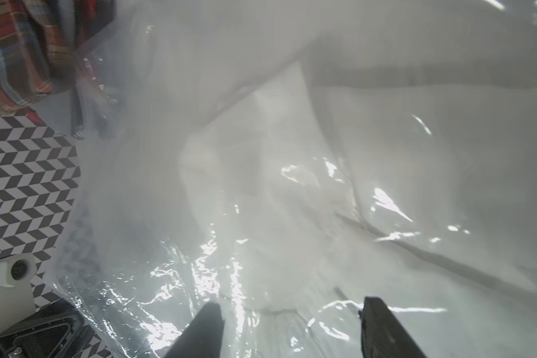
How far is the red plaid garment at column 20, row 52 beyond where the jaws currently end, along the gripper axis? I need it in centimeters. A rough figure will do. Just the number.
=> 26
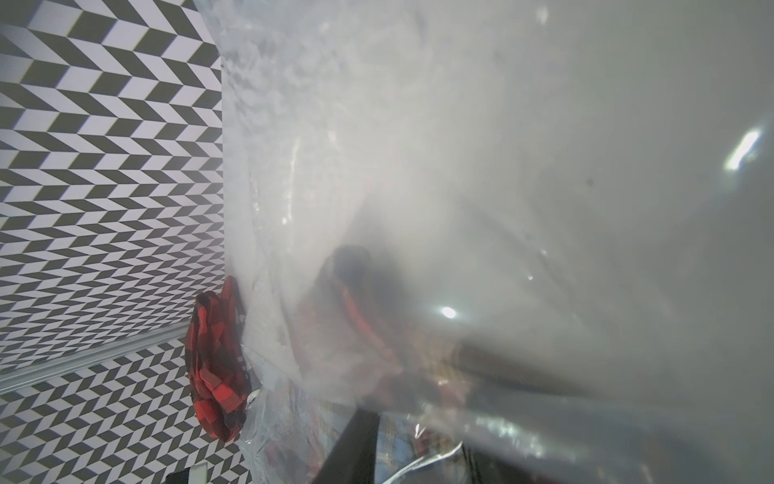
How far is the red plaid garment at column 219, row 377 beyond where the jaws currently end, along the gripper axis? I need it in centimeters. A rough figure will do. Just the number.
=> 21
